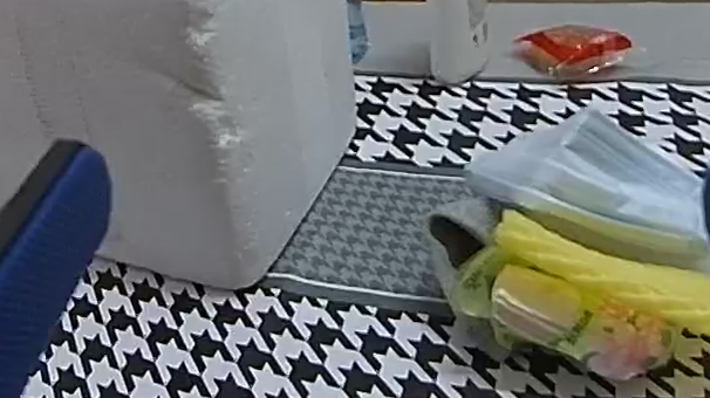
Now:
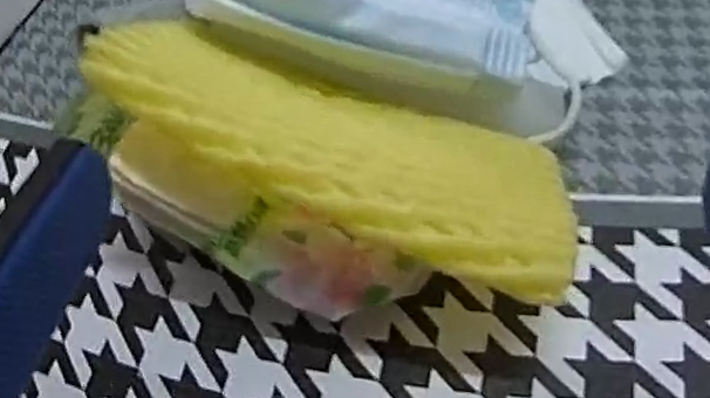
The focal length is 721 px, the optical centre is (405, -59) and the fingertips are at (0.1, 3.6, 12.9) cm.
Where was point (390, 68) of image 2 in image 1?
[642, 237]
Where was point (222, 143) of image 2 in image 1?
[586, 272]
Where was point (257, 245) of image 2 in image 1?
[586, 336]
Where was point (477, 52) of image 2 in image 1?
[692, 225]
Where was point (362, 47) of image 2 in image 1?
[629, 224]
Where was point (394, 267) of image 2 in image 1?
[660, 345]
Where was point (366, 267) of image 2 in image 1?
[646, 345]
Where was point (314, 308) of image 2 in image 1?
[613, 375]
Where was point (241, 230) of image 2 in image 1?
[578, 328]
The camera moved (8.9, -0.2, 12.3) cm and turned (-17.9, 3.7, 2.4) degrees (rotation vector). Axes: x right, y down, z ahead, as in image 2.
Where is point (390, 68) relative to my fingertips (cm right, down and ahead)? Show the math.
In image 1: (642, 237)
Lens distortion: too large to triangulate
Estimated depth ~ 18.0 cm
Right of the camera = (x - centre x) * depth / focal length = (390 - 405) * 18.0 / 721 = -0.4 cm
Down from the camera = (y - centre y) * depth / focal length = (68 - (-59)) * 18.0 / 721 = 3.2 cm
Offset = (right, down, depth) - fingertips = (-0.4, 3.2, 18.0) - (0.1, 3.6, 12.9) = (-0.5, -0.4, 5.1) cm
Between the fingers? no
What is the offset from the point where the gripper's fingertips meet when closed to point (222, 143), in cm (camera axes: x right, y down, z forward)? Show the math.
In image 1: (586, 272)
Lens distortion: too large to triangulate
Estimated depth ~ 14.5 cm
Right of the camera ~ -3.9 cm
Down from the camera ~ 4.3 cm
Offset = (right, down, depth) - fingertips = (-3.9, 4.3, 14.5) - (0.1, 3.6, 12.9) = (-4.0, 0.7, 1.6) cm
Between the fingers? maybe
